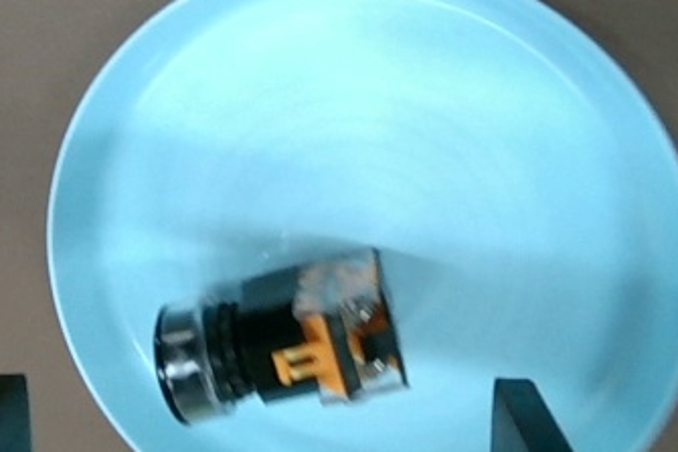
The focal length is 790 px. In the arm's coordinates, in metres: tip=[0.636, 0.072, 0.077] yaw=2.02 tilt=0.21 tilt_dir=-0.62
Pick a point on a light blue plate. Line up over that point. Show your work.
Light blue plate: at (506, 136)
Spot straight below the gripper: (302, 328)
Gap right in the image ~ 0.053 m
Gap up in the image ~ 0.046 m
Image right, in the arm's axes = (cos(yaw), sin(yaw)) = (cos(2.02), sin(2.02)) = (-0.434, 0.901)
Image up, in the arm's axes = (-sin(yaw), cos(yaw)) = (-0.901, -0.434)
Move = gap right * image right + gap up * image up = 0.053 * (-0.434, 0.901) + 0.046 * (-0.901, -0.434) = (-0.064, 0.028) m
New position = tip + move = (0.636, 0.072) + (-0.064, 0.028) = (0.572, 0.100) m
Distance to move = sqrt((-0.064)**2 + 0.028**2) = 0.070 m
Lined up already (within 0.02 m)? 0.070 >= 0.02, so no
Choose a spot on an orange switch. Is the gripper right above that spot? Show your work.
Orange switch: at (284, 357)
Spot straight below the gripper: (302, 328)
Gap right in the image ~ -0.004 m
Gap up in the image ~ -0.008 m
Image right, in the arm's axes = (cos(yaw), sin(yaw)) = (cos(2.02), sin(2.02)) = (-0.434, 0.901)
Image up, in the arm's axes = (-sin(yaw), cos(yaw)) = (-0.901, -0.434)
Move = gap right * image right + gap up * image up = -0.004 * (-0.434, 0.901) + (-0.008) * (-0.901, -0.434) = (0.009, 0.000) m
New position = tip + move = (0.636, 0.072) + (0.009, 0.000) = (0.645, 0.072) m
Distance to move = sqrt(0.009**2 + 0.000**2) = 0.009 m
Lined up (within 0.02 m)? 0.009 < 0.02, so yes
